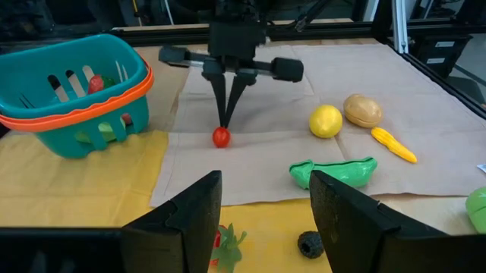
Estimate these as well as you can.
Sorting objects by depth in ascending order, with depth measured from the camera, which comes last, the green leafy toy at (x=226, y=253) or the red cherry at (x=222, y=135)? the red cherry
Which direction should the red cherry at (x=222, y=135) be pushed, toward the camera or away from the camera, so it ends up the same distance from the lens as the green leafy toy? toward the camera
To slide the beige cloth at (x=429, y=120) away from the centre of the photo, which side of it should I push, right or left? left
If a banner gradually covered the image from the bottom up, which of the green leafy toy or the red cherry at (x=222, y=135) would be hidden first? the green leafy toy
